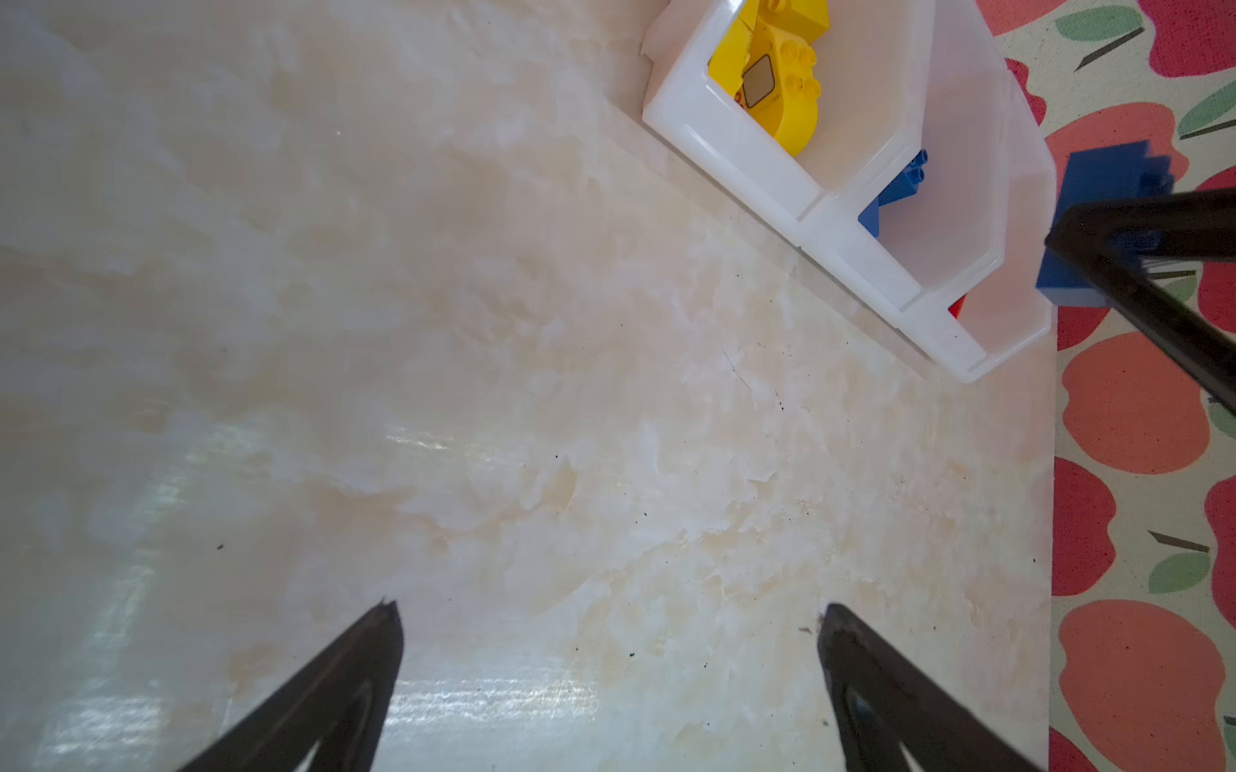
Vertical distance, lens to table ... 17.6 cm
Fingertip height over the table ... 9.4 cm
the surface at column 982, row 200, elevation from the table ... 7.3 cm
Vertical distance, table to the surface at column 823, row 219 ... 4.2 cm
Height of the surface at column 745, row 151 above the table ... 3.9 cm
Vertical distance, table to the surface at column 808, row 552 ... 0.0 cm
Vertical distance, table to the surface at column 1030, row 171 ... 6.8 cm
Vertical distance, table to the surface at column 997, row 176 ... 7.8 cm
